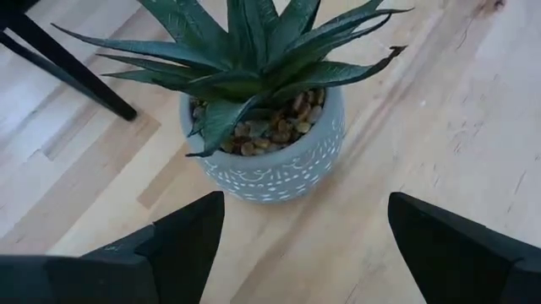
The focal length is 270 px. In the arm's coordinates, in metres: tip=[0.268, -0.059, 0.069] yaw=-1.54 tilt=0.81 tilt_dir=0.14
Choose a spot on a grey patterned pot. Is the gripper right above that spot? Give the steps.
Grey patterned pot: pixel (270, 156)
Going straight down, the gripper lands at: (303, 235)
Offset right in the picture ≈ -0.012 m
Offset up in the picture ≈ 0.025 m
Picture right, in the arm's axes = (cos(yaw), sin(yaw)) = (cos(-1.54), sin(-1.54)) = (0.031, -1.000)
Picture up, in the arm's axes = (-sin(yaw), cos(yaw)) = (1.000, 0.031)
Move = offset right × picture right + offset up × picture up = -0.012 × (0.031, -1.000) + 0.025 × (1.000, 0.031) = (0.025, 0.013) m
Goal = tip + move = (0.268, -0.059) + (0.025, 0.013) = (0.293, -0.046) m
Length of the move = √(0.025² + 0.013²) = 0.028 m
Lined up (within 0.02 m)? 0.028 ≥ 0.02, so no
